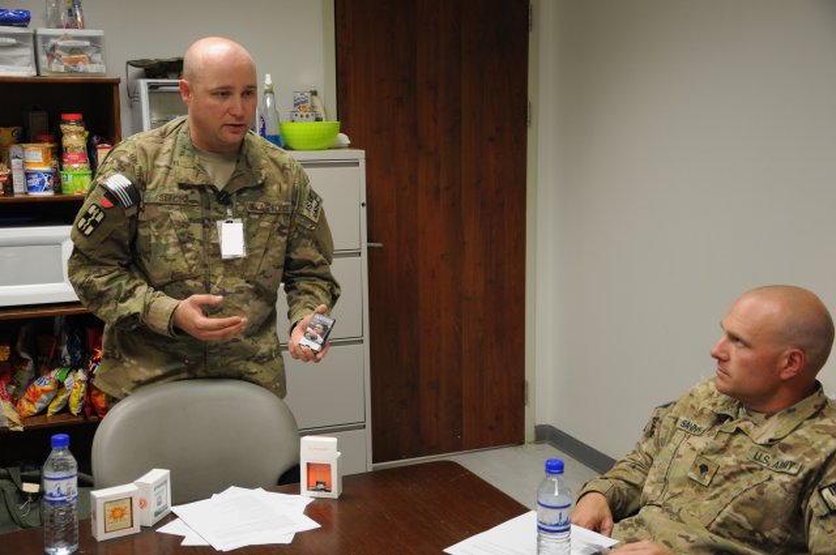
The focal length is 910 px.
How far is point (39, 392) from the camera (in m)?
3.527
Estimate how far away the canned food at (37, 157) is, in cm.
345.1
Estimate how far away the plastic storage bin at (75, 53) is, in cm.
342.0
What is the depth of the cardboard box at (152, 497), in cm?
184.5
